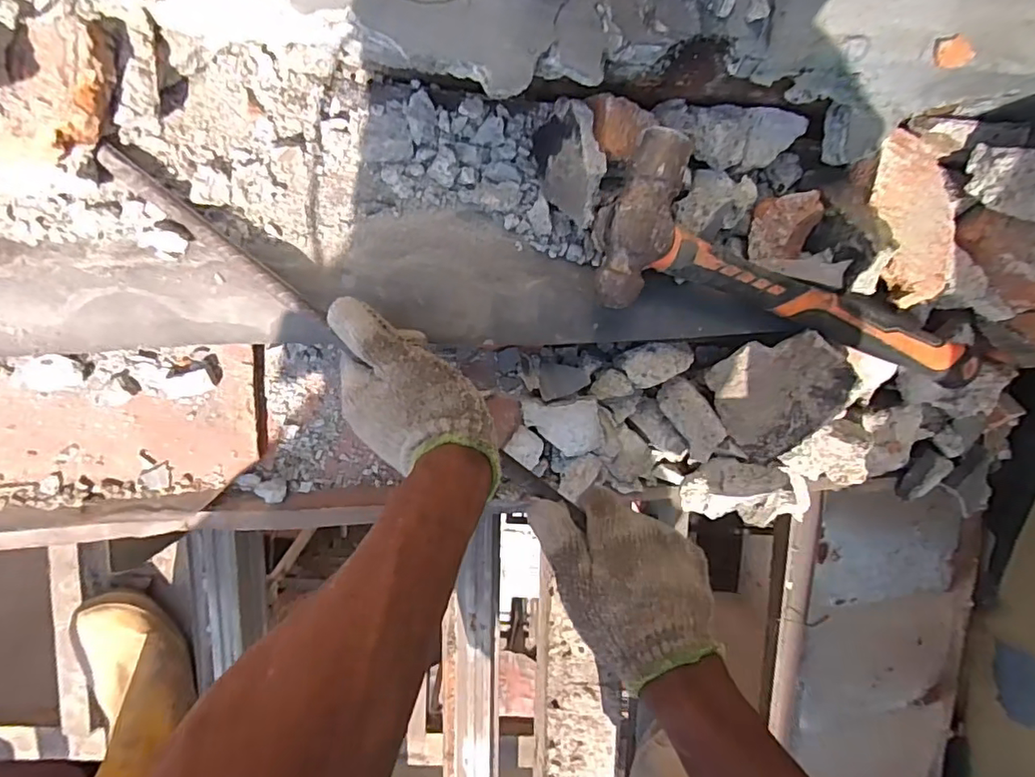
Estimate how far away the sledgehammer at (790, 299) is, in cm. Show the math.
Opposite edges: (598, 270), (979, 360)
True span parallel to the image plane ≈ 31.1 cm
Span in pixels = √((979 − 598)² + (360 − 270)²) = 391 px
Focal length ≈ 570 px
Distance from the camera = focal length × true span ÷ span in pixels = 570 × 31.1 ÷ 391 = 45.3 cm
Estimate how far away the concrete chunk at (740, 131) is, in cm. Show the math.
Opposite edges: (651, 111), (809, 123)
True span parallel to the image plane ≈ 11.9 cm
Span in pixels = √((809 − 651)² + (123 − 111)²) = 158 px
Distance from the camera = focal length × true span ÷ span in pixels = 570 × 11.9 ÷ 158 = 42.9 cm
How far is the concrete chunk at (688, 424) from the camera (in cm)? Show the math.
Opposite edges: (669, 381), (711, 456)
True span parallel to the image plane ≈ 7.6 cm
Span in pixels = √((711 − 669)² + (456 − 381)²) = 86 px
Distance from the camera = focal length × true span ÷ span in pixels = 570 × 7.6 ÷ 86 = 50.4 cm
